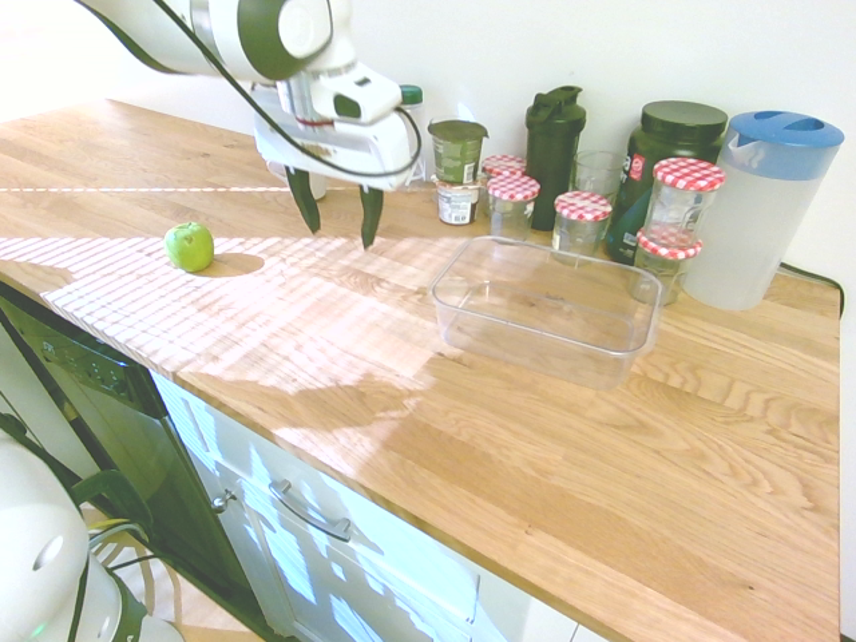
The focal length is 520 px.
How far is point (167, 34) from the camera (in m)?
0.43
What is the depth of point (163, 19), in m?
0.43
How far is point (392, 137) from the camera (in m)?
0.54
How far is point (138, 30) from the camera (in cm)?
43.7
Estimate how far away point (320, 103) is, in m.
0.53
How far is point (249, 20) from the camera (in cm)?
40.2
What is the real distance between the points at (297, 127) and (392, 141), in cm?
12.3
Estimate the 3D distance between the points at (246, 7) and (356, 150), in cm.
18.7
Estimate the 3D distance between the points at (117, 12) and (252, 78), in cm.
11.0
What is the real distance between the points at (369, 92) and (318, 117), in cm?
6.5
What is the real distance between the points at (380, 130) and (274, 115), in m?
0.14
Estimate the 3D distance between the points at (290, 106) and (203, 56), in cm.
11.1
